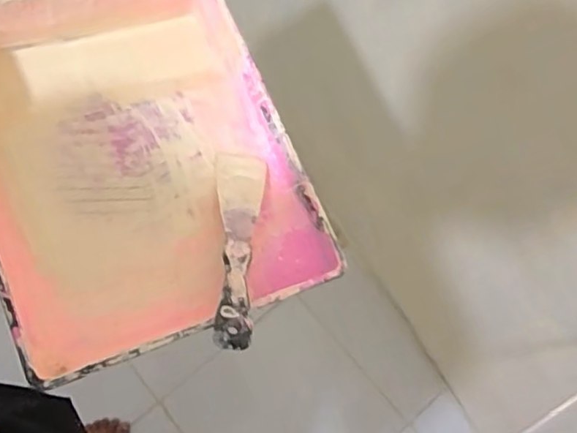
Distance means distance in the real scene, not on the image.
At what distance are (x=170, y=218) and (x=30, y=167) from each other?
131mm

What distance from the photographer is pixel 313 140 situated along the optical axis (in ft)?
3.82

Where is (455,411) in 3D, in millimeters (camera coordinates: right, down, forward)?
(387, 452, 1345)

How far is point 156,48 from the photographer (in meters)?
0.61

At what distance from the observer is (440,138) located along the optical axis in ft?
2.99

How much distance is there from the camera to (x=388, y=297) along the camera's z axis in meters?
1.33

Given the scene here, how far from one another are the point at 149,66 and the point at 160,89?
0.03 m

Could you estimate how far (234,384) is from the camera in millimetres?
1333

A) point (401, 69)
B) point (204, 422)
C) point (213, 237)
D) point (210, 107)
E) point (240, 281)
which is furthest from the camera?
point (204, 422)

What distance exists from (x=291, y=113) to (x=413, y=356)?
64.0cm

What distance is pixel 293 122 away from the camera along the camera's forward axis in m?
1.16

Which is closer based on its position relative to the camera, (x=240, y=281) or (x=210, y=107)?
(x=240, y=281)

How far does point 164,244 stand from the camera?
1.689ft

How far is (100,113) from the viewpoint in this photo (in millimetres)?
557

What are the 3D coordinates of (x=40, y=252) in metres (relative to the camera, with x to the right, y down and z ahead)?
(-0.208, 0.030, 0.477)

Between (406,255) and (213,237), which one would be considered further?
(406,255)

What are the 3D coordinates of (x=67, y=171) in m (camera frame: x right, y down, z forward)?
(-0.199, -0.041, 0.513)

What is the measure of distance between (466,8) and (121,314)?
616mm

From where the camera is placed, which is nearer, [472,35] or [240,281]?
[240,281]

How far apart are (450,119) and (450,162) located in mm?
75

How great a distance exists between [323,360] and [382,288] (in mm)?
218

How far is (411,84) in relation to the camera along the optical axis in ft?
3.11

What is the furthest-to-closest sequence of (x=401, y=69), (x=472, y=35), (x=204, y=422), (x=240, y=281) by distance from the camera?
(x=204, y=422) → (x=401, y=69) → (x=472, y=35) → (x=240, y=281)
